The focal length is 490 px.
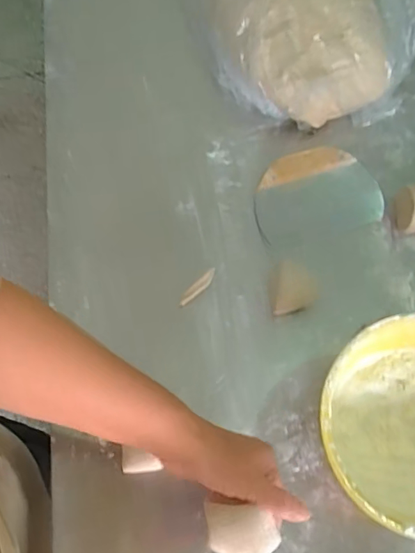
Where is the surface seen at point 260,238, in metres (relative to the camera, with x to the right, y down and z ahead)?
(0.064, -0.042, 0.604)

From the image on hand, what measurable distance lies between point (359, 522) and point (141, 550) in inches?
9.12

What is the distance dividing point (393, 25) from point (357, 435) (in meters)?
0.48

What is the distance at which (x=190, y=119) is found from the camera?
0.73m

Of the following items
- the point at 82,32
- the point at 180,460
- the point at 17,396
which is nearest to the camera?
the point at 17,396

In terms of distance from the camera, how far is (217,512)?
404mm

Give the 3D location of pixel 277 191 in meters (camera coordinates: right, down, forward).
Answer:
(0.085, -0.099, 0.624)

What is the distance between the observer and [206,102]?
2.365 ft

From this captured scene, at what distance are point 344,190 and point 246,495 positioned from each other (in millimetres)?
394

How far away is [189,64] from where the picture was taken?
2.485 ft

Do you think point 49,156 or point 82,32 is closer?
point 49,156

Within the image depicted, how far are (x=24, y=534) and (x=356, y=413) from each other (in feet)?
1.28

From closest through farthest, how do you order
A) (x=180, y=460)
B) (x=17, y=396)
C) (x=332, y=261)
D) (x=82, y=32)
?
(x=17, y=396) < (x=180, y=460) < (x=332, y=261) < (x=82, y=32)

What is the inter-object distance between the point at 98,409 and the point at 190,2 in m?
0.64

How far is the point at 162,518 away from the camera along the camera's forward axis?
0.48m

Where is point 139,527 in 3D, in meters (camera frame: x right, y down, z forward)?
(-0.072, 0.265, 0.486)

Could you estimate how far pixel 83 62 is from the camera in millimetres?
769

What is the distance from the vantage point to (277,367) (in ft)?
1.79

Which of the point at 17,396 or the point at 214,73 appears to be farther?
the point at 214,73

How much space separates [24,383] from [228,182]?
1.285 feet

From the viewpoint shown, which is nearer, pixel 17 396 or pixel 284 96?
pixel 17 396

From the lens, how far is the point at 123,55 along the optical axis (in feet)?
2.58

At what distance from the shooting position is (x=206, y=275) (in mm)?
584
